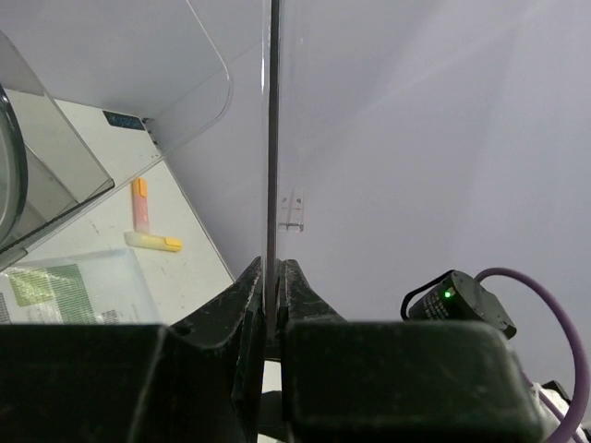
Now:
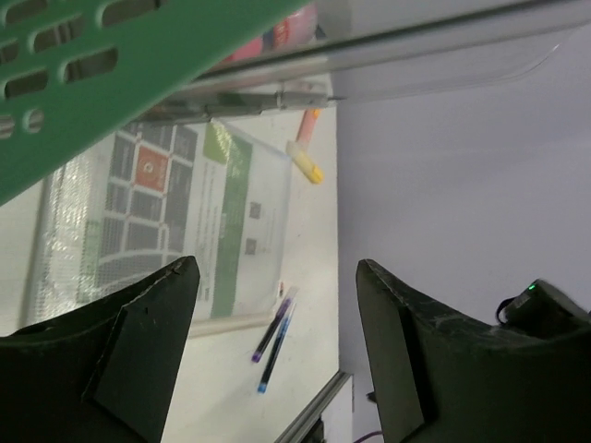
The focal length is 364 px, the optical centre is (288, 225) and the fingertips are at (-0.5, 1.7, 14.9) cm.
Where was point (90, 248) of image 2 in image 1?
out of view
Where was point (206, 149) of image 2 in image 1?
[21, 300]
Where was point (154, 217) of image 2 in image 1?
out of view
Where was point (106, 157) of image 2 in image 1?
out of view
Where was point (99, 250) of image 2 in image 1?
out of view
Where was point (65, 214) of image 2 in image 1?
out of view
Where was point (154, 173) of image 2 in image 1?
out of view
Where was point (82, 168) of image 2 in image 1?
out of view
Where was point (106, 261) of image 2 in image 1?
out of view
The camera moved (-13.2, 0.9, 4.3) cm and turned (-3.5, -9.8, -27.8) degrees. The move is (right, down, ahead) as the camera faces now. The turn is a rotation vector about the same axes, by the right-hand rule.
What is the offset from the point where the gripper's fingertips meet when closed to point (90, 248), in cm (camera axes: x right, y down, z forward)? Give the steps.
Same point in image 1: out of view, so can't triangulate
Estimated depth ≈ 27.0 cm
Right of the camera ≈ -14.9 cm
Down from the camera ≈ 1.8 cm
From the fingertips = (right, down, depth) - fingertips = (-14.9, 1.8, 27.0) - (-0.5, 1.7, 14.9) = (-14.4, 0.1, 12.1) cm
Between the fingers? no
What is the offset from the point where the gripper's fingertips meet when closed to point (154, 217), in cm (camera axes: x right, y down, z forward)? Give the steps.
Same point in image 1: out of view, so can't triangulate
Estimated depth ≈ 32.4 cm
Right of the camera = (x - centre x) · depth / focal length = (154 - 288) · 32.4 / 364 = -11.9 cm
Down from the camera = (y - centre y) · depth / focal length = (217 - 225) · 32.4 / 364 = -0.7 cm
From the fingertips = (right, down, depth) - fingertips = (-11.9, -0.7, 32.4) - (-0.5, 1.7, 14.9) = (-11.4, -2.4, 17.5) cm
Between the fingers? no
